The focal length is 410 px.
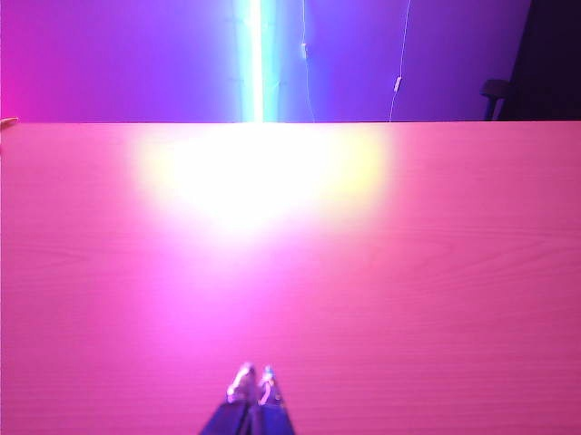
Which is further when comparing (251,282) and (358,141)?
(358,141)

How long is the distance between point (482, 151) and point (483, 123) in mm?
138

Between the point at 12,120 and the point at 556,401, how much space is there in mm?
806

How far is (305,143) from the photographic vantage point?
0.620m

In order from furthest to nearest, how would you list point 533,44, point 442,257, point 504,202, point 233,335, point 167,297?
point 533,44 → point 504,202 → point 442,257 → point 167,297 → point 233,335

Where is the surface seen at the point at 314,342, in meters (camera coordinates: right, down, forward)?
(0.011, 0.087, 0.290)

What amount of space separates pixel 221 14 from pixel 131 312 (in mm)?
1608

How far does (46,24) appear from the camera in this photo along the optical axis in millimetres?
1630

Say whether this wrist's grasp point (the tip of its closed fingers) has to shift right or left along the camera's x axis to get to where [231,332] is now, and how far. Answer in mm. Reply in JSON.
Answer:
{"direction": "left", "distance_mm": 38}

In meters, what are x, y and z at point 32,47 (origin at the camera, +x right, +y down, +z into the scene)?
(-1.077, -0.695, 1.670)

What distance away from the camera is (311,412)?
0.801ft

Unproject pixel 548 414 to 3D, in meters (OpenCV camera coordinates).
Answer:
(0.149, 0.116, 0.244)

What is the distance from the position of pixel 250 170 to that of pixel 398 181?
0.188 meters

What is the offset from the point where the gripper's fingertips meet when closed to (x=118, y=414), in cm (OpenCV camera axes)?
(-9.5, 7.6, 14.6)

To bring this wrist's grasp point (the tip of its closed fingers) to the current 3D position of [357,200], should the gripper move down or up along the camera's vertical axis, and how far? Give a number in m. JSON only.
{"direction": "up", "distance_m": 0.058}

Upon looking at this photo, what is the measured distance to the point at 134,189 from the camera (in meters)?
0.485

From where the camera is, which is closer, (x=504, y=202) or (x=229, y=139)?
(x=504, y=202)

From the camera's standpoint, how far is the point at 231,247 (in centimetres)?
38.6

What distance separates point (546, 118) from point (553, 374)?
5.275 feet

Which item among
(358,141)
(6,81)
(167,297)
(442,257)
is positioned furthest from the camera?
(6,81)

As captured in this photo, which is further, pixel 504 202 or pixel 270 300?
pixel 504 202

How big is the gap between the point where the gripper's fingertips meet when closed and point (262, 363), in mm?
188

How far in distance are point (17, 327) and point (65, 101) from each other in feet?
5.875

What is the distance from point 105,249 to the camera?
381 mm

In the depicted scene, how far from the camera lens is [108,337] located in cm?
29.1

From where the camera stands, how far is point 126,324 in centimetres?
30.2

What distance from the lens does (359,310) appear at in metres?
0.318
